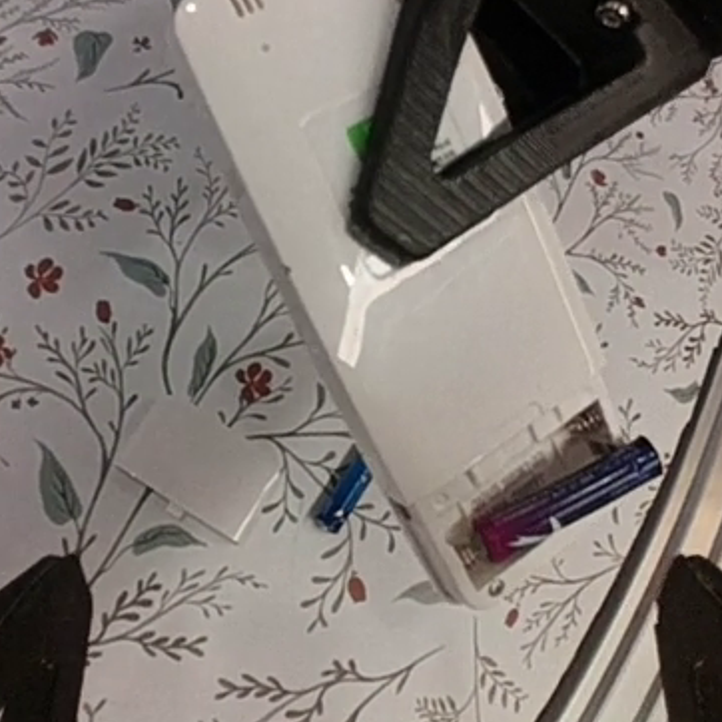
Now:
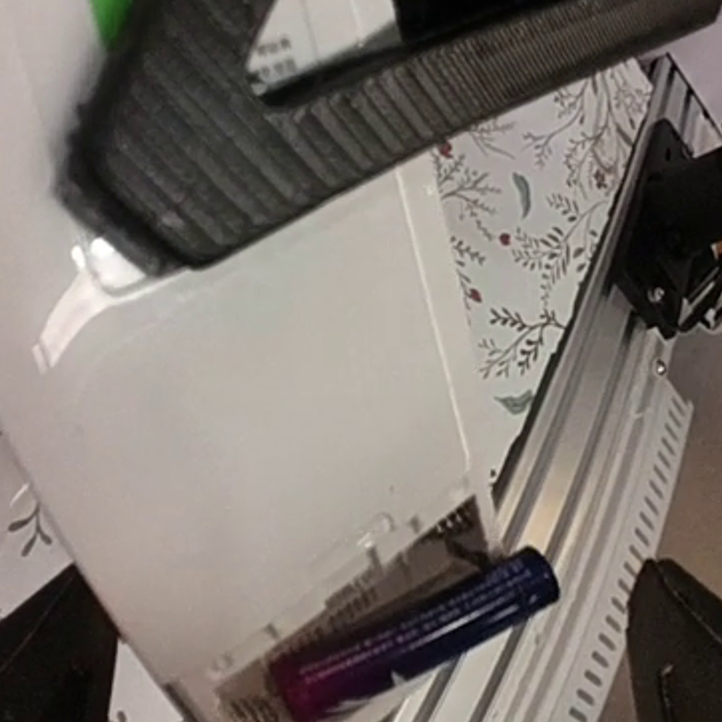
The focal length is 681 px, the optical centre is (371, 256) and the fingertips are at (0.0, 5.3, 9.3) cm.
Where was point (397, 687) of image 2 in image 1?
[556, 532]
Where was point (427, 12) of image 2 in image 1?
[534, 99]
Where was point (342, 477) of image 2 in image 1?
[508, 379]
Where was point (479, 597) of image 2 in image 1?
[606, 467]
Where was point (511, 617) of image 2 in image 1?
[631, 481]
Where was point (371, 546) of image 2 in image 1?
[529, 423]
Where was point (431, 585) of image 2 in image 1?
[578, 469]
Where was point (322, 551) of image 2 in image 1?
[498, 423]
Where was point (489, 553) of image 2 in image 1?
[615, 443]
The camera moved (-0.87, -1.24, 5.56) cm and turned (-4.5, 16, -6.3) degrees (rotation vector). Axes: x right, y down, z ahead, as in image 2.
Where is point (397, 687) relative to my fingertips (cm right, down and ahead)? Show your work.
Same point in image 1: (556, 532)
Lens distortion: too large to triangulate
Estimated depth ≈ 8.2 cm
Right of the camera ≈ 0.4 cm
Down from the camera ≈ 6.0 cm
From the fingertips = (right, down, depth) - fingertips = (0.4, 6.0, 8.2) - (0.0, 5.3, 9.3) = (0.4, 0.7, -1.1) cm
Would the fingertips close on that exact spot? yes
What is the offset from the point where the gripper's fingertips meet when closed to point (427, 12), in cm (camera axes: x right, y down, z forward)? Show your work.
Same point in image 1: (534, 99)
Lens distortion: too large to triangulate
Estimated depth ≈ 8.3 cm
Right of the camera = (x - centre x) × depth / focal length = (427 - 371) × 8.3 / 681 = 0.7 cm
Down from the camera = (y - centre y) × depth / focal length = (12 - 256) × 8.3 / 681 = -3.0 cm
From the fingertips = (right, down, depth) - fingertips = (0.7, -3.0, 8.3) - (0.0, 5.3, 9.3) = (0.7, -8.3, -1.0) cm
Would the fingertips close on that exact spot? no
